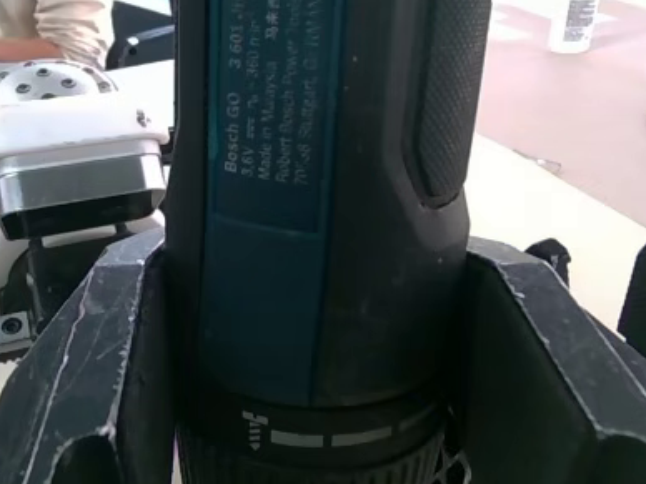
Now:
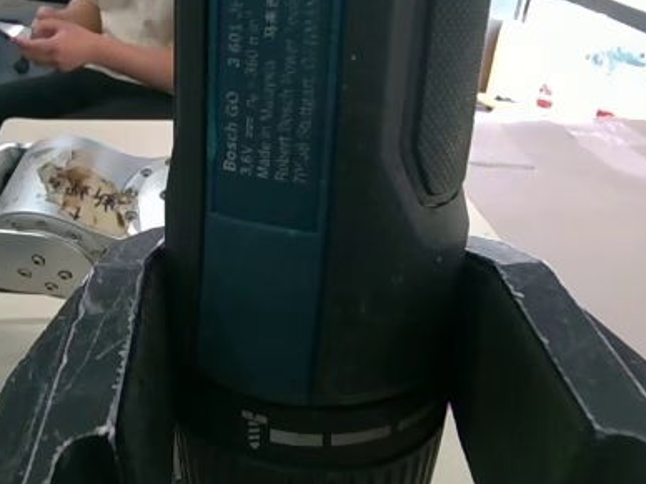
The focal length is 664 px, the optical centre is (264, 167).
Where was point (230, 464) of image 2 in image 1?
on the gripper
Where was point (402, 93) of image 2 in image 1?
on the gripper
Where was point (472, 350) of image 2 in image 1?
on the gripper
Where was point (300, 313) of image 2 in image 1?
on the gripper
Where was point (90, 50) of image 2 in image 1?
out of view
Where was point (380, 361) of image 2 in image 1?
on the gripper
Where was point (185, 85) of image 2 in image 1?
on the gripper
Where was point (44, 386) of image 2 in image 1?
on the gripper
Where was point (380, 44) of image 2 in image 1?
on the gripper
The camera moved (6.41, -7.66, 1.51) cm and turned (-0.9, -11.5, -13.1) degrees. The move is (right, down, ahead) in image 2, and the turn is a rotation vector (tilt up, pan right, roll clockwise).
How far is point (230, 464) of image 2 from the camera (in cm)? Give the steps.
Match in image 1: it moves with the camera, so can't triangulate
Estimated depth ≈ 8.2 cm
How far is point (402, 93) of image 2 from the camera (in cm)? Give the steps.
Match in image 1: it moves with the camera, so can't triangulate
Estimated depth ≈ 6.6 cm
